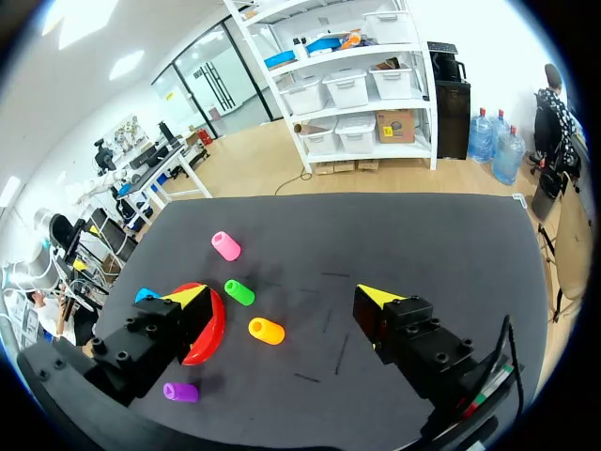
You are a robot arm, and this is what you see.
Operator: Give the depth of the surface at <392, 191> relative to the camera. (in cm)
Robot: Roughly 130.4 centimetres
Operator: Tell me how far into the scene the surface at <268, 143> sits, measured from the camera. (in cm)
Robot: Roughly 263.1 centimetres
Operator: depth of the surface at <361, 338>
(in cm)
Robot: Roughly 21.6 centimetres
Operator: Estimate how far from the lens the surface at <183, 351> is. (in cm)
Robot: Roughly 6.2 centimetres
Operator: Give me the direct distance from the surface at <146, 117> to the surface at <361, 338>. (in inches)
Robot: Roughly 198.7 inches
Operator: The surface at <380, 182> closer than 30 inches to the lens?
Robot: No
